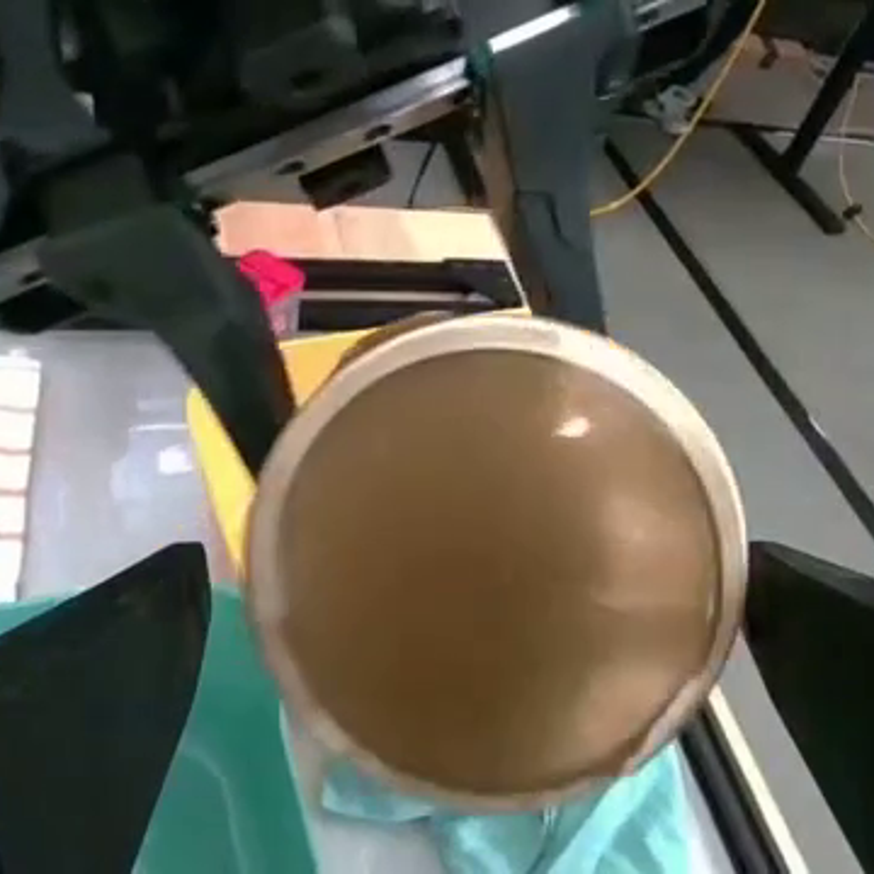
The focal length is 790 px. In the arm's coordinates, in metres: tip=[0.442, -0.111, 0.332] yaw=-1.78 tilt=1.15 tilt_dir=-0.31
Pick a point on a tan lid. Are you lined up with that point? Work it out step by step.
Tan lid: pixel (494, 571)
Spot straight below the gripper: (486, 571)
Gap right in the picture ≈ -0.002 m
Gap up in the picture ≈ -0.006 m
Picture right, in the arm's axes = (cos(yaw), sin(yaw)) = (cos(-1.78), sin(-1.78)) = (-0.208, -0.978)
Picture up, in the arm's axes = (-sin(yaw), cos(yaw)) = (0.978, -0.208)
Move = gap right × picture right + gap up × picture up = -0.002 × (-0.208, -0.978) + (-0.006) × (0.978, -0.208) = (-0.005, 0.003) m
Target = tip + move = (0.442, -0.111) + (-0.005, 0.003) = (0.437, -0.108) m
Distance to move = √((-0.005)² + 0.003²) = 0.006 m
Lined up (within 0.02 m)? 0.006 < 0.02, so yes
